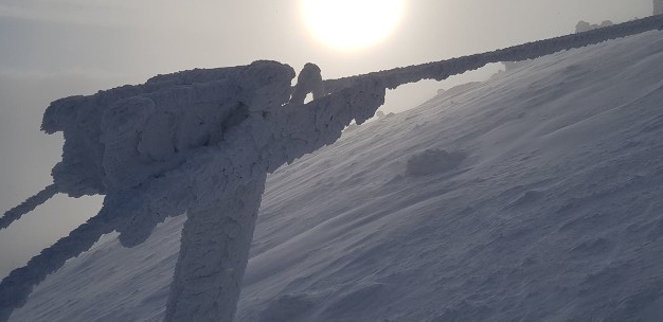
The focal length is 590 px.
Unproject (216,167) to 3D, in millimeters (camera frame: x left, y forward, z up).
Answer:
(438, 2227, -26)

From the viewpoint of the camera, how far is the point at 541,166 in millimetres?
5629

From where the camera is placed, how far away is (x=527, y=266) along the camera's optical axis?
13.3ft

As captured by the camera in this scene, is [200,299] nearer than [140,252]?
Yes

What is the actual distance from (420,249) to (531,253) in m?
1.05

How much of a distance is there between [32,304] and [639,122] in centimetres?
1013

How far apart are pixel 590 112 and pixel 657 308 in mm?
3849

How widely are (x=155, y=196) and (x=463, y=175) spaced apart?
487 centimetres

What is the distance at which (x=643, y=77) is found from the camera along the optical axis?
7151mm

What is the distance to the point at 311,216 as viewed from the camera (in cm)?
789

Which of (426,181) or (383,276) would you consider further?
(426,181)

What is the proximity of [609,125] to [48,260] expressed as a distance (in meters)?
5.54

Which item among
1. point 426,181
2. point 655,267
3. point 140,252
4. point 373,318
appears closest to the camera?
point 655,267

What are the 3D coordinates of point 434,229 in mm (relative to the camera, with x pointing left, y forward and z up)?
(-896, 5277, -595)

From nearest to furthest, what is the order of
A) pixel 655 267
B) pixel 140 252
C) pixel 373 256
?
1. pixel 655 267
2. pixel 373 256
3. pixel 140 252

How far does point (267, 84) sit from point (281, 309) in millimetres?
2935

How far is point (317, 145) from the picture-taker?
2689 millimetres

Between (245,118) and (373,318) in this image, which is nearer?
(245,118)

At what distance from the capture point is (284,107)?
8.50ft

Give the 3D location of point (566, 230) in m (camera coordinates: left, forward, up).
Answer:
(-1.65, 4.32, -0.49)

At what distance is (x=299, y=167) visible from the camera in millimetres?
13005

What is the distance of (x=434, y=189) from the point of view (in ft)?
20.9

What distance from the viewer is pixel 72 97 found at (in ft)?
8.85
